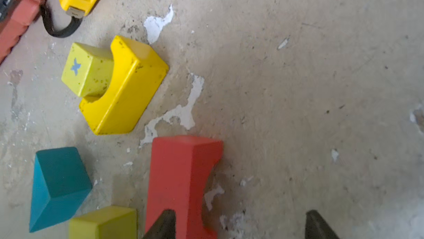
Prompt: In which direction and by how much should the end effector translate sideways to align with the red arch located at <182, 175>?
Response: Left: 1.1 in.

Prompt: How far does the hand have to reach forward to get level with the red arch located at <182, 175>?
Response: 1.0 in.

